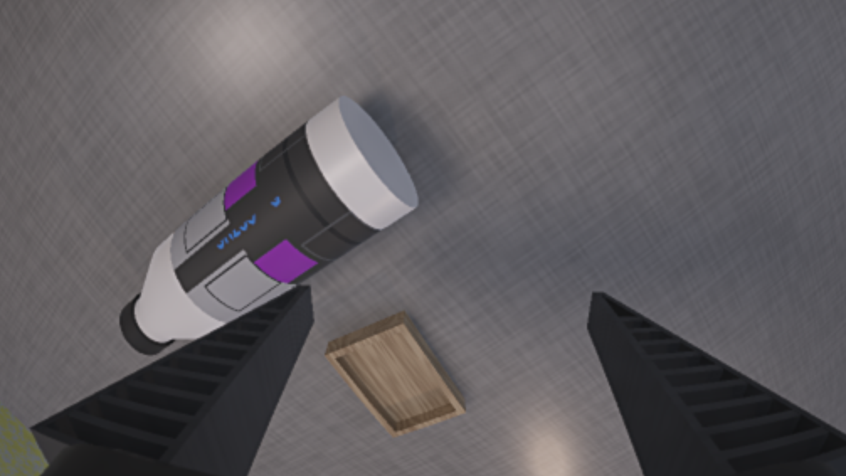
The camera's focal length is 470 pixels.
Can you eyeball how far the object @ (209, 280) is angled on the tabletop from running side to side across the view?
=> 35°
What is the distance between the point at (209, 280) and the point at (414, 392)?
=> 13 centimetres
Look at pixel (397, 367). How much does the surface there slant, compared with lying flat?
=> 0°
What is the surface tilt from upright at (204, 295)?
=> 87°
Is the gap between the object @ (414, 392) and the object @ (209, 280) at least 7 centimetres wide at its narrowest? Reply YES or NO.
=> NO
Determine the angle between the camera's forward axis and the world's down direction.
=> 24°
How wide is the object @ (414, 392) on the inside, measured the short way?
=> 4 centimetres
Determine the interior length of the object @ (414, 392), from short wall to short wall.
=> 6 centimetres
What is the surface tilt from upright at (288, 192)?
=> 67°
